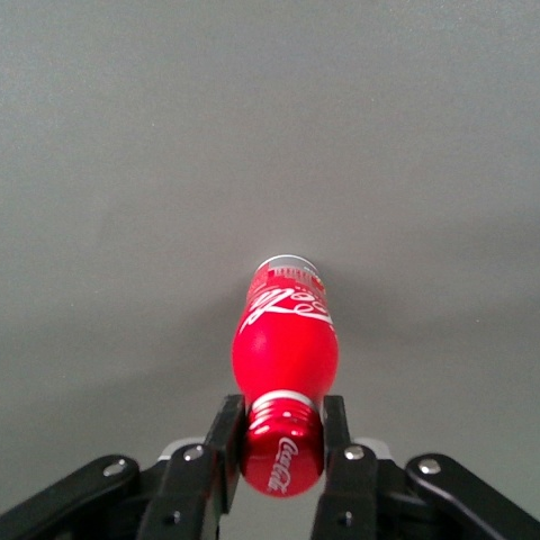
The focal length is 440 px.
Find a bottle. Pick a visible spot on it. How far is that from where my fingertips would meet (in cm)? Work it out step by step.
Where the fingertips would meet: at (278, 419), depth ≈ 15.5 cm
Bottle: at (286, 342), depth ≈ 17.8 cm
Ahead = object depth - fingertip depth = 17.8 - 15.5 = 2.3 cm
Right of the fingertips ≈ 0.2 cm
Down from the fingertips ≈ -2.4 cm
Total distance = sqrt(ahead^2 + right^2 + down^2) = sqrt(2.3^2 + 0.2^2 + (-2.4)^2) = 3.3 cm
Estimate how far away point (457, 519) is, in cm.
8.7
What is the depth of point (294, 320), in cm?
18.9
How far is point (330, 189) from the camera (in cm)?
30.1
